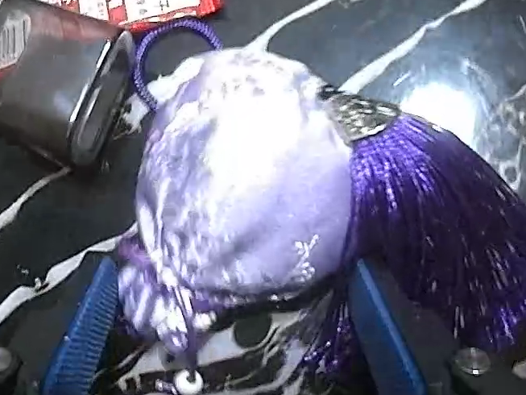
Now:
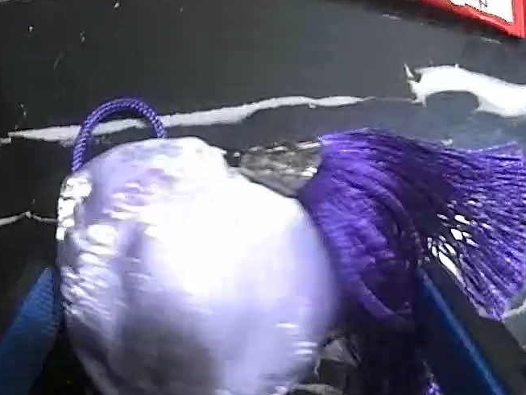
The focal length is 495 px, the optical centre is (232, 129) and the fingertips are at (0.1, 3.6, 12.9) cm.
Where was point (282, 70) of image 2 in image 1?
[25, 167]
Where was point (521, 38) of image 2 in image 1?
[215, 11]
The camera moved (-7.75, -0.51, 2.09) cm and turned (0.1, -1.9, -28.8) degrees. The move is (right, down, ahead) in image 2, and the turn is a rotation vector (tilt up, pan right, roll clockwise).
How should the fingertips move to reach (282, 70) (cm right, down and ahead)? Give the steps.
Match in image 1: (25, 167)
Lens distortion: noticeable, but triangulation still works here
Without the rotation = (25, 167) rotated by (-0.1, 1.9, 28.8) degrees = (50, 68)
Parallax in x = 50 - 282 = -232 px
Pixels from centre = 50 - 232 = -182 px
Depth = (focal length * move right - pixels from centre * move ahead) / parallax = (495 * (-7.75) - (-182) * 2.09) / (-232) = (-3836.25 - (-380.38)) / (-232) = -3455.87 / (-232) = 14.9 cm
Right of the camera = (x - centre x) * depth / focal length = (282 - 232) * 14.9 / 495 = 1.5 cm
Down from the camera = (y - centre y) * depth / focal length = (70 - 129) * 14.9 / 495 = -1.8 cm
From the fingertips = (right, down, depth) - fingertips = (1.5, -1.8, 14.9) - (0.1, 3.6, 12.9) = (1.4, -5.4, 2.0) cm
Between the fingers? no
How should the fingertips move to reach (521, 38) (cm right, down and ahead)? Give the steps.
Match in image 1: (215, 11)
Lens distortion: too large to triangulate
Estimated depth: about 14.2 cm
Right of the camera: about 9.6 cm
Down from the camera: about -3.0 cm
From the fingertips = (right, down, depth) - fingertips = (9.6, -3.0, 14.2) - (0.1, 3.6, 12.9) = (9.5, -6.6, 1.3) cm
Between the fingers? no
